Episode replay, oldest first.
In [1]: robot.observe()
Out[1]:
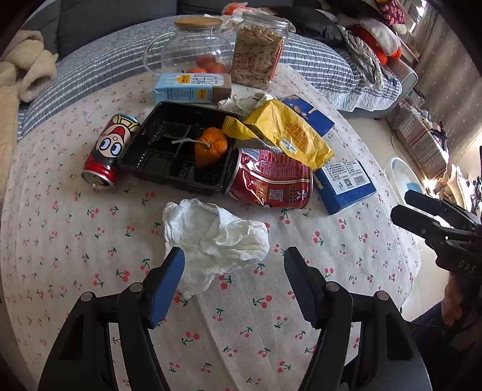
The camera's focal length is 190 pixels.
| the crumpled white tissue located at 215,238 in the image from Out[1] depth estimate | 15 cm. |
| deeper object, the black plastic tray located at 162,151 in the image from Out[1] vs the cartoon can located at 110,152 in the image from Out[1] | The black plastic tray. |
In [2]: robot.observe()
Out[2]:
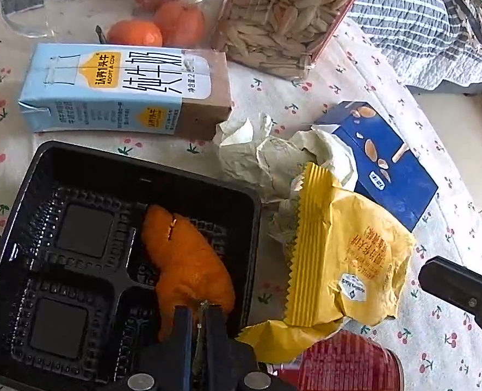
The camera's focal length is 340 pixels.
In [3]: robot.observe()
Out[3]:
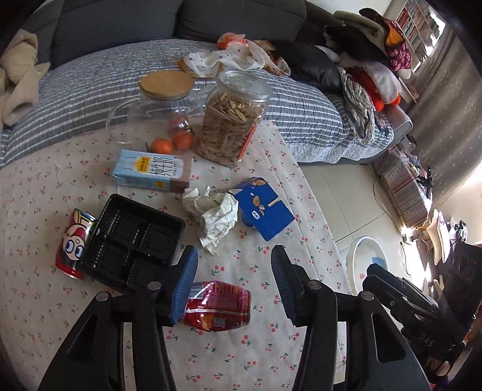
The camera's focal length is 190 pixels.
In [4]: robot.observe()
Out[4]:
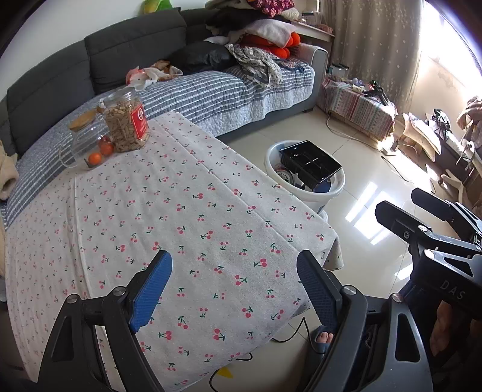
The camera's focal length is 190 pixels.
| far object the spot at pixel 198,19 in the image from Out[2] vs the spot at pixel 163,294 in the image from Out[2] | The spot at pixel 198,19 in the image from Out[2]. |
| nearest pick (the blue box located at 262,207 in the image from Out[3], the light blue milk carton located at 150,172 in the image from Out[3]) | The light blue milk carton. |
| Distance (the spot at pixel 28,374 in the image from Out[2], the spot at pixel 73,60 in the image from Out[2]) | 16 cm. |
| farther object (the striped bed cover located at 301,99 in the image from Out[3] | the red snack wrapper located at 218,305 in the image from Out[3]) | The striped bed cover. |
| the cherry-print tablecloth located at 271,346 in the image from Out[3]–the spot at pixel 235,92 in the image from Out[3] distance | 35 cm. |
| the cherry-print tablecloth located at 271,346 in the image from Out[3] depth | 20 cm. |
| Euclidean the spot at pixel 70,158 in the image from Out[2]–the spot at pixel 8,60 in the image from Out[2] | 13 cm. |
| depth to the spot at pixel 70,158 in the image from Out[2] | 14 cm. |
